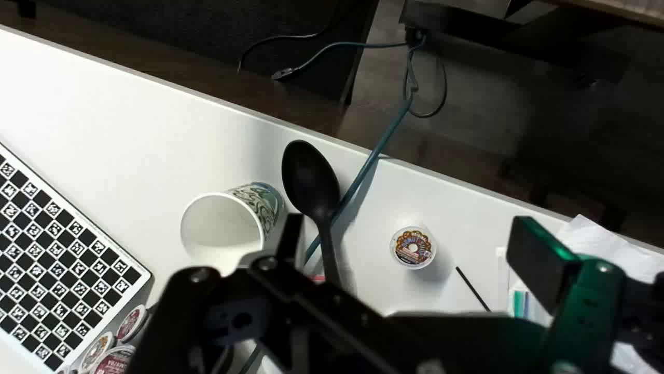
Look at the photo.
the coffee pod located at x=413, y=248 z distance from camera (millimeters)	417
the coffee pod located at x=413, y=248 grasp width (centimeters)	4.5
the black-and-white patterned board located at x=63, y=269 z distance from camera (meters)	0.549
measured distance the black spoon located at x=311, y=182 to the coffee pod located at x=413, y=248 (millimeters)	134
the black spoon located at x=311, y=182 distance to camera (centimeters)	41.7
